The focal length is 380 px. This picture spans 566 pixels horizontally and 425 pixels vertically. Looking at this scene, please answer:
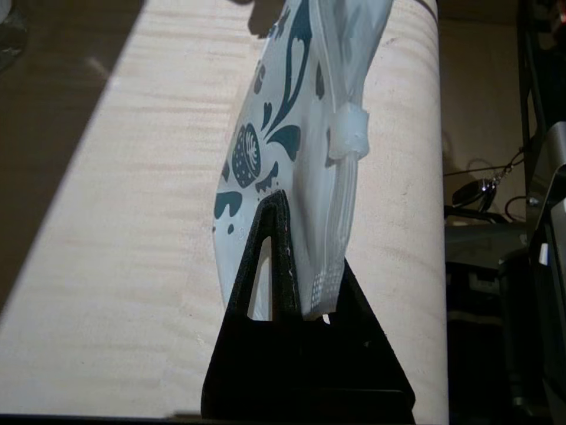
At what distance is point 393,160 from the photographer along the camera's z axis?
0.217 m

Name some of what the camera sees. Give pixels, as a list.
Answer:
- bag (289, 176)

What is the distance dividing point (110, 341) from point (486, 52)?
149.9 centimetres

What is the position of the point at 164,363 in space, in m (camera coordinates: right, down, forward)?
(-0.051, 0.065, 0.161)

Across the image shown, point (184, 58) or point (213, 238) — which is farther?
point (184, 58)

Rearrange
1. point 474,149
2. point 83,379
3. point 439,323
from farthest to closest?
point 474,149, point 439,323, point 83,379

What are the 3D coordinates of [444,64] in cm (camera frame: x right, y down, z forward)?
(51.6, -47.4, 127.6)

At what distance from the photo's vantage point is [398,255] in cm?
19.3

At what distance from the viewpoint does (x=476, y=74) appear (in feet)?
4.194

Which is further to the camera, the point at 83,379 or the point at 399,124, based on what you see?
the point at 399,124

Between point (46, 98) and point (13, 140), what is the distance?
33mm

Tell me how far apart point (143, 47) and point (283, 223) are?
0.195 metres

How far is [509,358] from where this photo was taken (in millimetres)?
450

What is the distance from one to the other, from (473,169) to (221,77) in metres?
1.068

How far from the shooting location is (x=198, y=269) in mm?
181

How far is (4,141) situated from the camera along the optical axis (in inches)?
8.03

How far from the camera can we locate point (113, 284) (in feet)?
0.572

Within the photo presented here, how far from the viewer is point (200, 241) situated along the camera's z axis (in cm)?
18.7
